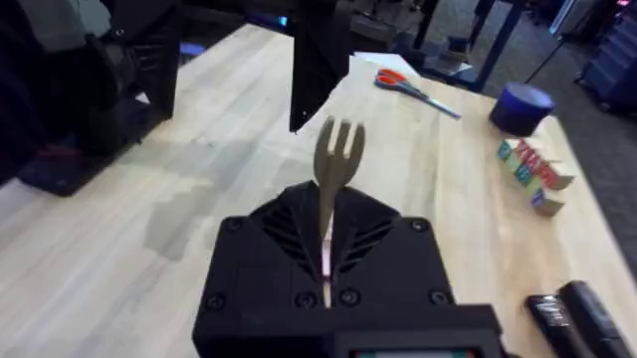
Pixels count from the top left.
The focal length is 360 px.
- point (544,313) depth estimate: 0.400 metres.
- point (598,88)/point (528,184) closer to camera: Point (528,184).
- depth of point (209,120): 0.582 metres.
- nearest to cam (point (441,63)|point (28,305)): Point (28,305).
- lens-to-point (529,21) distance: 5.433 metres.
- Distance (point (28,305), point (209,120)): 0.339 metres.
- Distance (point (529,21), point (544,313)): 6.272 metres.
